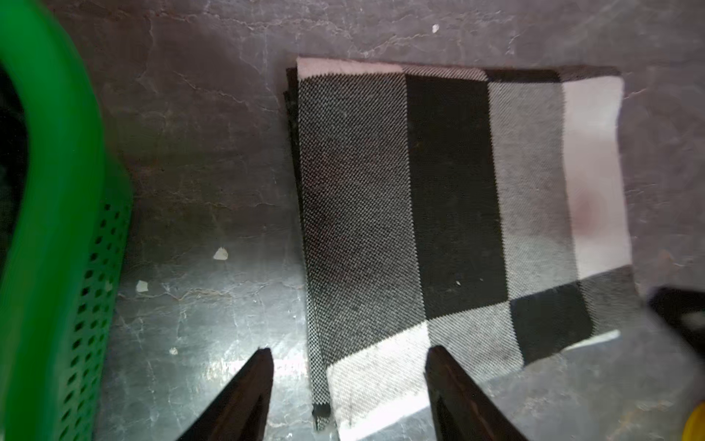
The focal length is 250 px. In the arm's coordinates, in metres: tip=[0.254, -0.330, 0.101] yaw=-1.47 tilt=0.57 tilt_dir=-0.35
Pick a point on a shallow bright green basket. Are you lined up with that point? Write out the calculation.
Shallow bright green basket: pixel (64, 256)
Going straight down, the gripper lands at: (320, 301)
Error right in the image ≈ -0.084 m
Error up in the image ≈ 0.040 m
Image right, in the arm's axes = (cos(yaw), sin(yaw)) = (cos(-1.47), sin(-1.47)) = (0.101, -0.995)
Image up, in the arm's axes = (-sin(yaw), cos(yaw)) = (0.995, 0.101)
Move = error right × image right + error up × image up = -0.084 × (0.101, -0.995) + 0.040 × (0.995, 0.101) = (0.031, 0.088) m
Goal = tip + move = (0.254, -0.330) + (0.031, 0.088) = (0.285, -0.242) m
Distance to move = √(0.031² + 0.088²) = 0.093 m
Lined up (within 0.02 m)? 0.093 ≥ 0.02, so no
